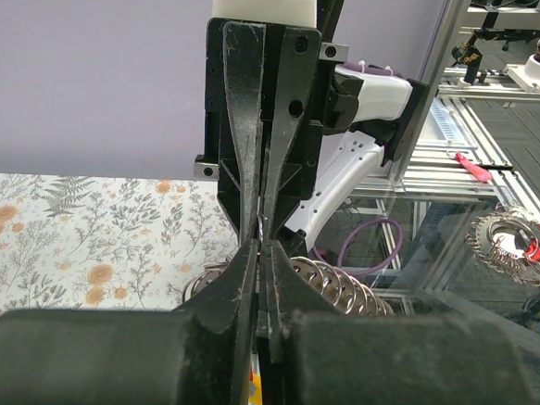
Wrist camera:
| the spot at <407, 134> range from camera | 54.3 cm |
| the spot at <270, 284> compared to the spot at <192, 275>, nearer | the spot at <270, 284> |
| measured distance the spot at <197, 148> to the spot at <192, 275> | 30.0 cm |
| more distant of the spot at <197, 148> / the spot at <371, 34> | the spot at <197, 148> |
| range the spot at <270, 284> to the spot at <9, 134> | 88.4 cm |
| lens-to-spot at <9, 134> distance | 75.9 cm |
